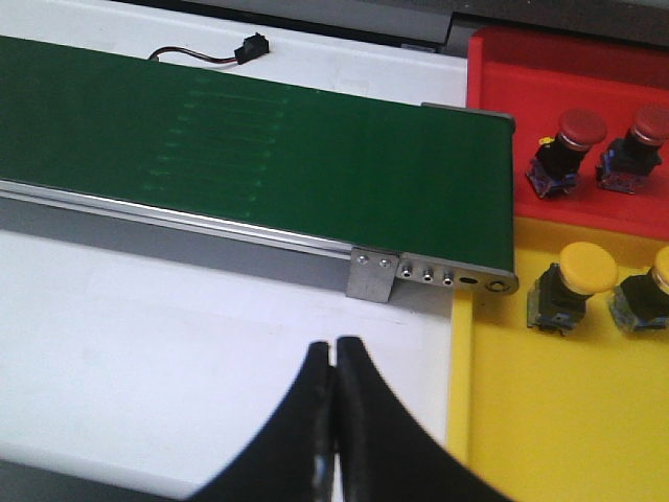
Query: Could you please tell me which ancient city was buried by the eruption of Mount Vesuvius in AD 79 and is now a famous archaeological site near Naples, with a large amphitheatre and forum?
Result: That city was Pompeii.
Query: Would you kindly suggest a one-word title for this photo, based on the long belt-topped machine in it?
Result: Conveyor
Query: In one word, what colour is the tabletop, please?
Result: White
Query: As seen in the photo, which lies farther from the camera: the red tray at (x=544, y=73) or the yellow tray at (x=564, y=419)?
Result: The red tray.
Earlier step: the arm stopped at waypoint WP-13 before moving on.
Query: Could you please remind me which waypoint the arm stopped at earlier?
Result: The arm stopped at waypoint WP-13.
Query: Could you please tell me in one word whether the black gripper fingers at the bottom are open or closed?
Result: Closed
